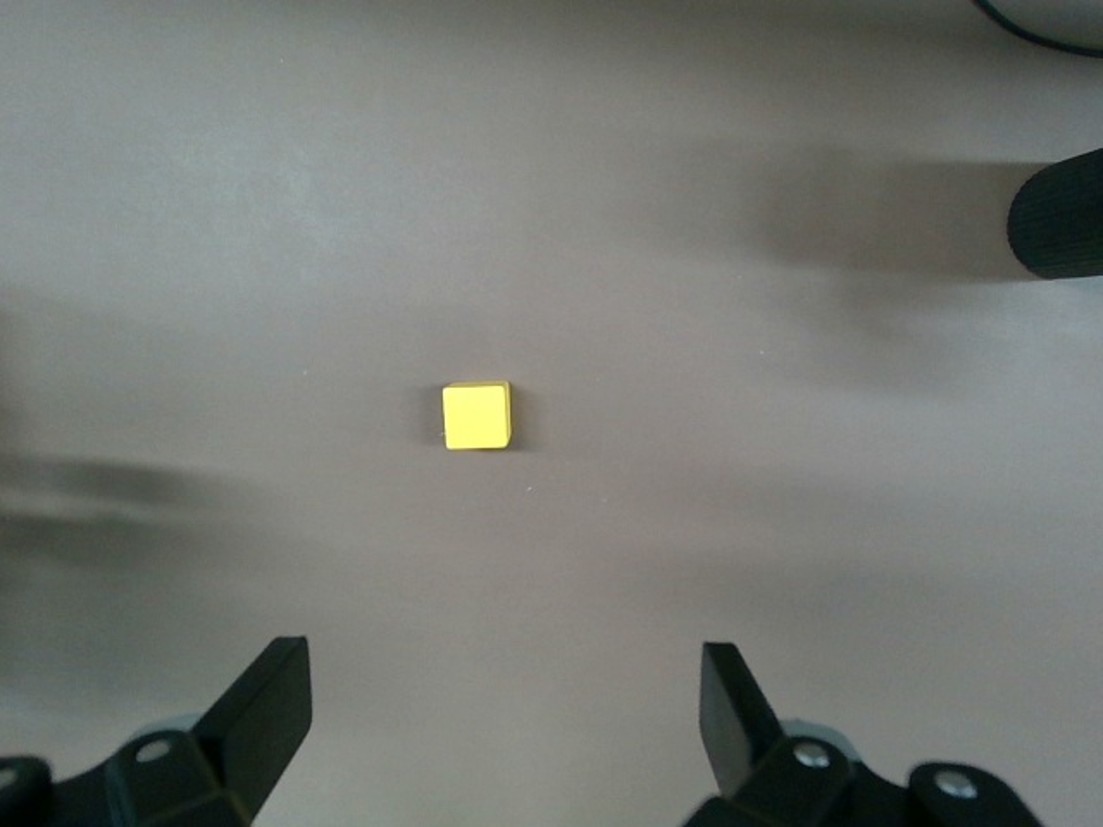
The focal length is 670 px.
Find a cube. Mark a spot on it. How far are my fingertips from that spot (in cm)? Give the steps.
Where the fingertips would meet: pixel (511, 658), depth ≈ 16.4 cm
Cube: pixel (476, 417), depth ≈ 53.1 cm
Ahead = object depth − fingertip depth = 53.1 − 16.4 = 36.7 cm
Right of the fingertips ≈ -5.2 cm
Down from the fingertips ≈ -5.8 cm
Straight-line distance = √(ahead² + right² + down²) = √(36.7² + (-5.2)² + (-5.8)²) = 37.5 cm
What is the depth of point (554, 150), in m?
0.549
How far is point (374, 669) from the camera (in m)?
0.619
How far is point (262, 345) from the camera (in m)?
0.575
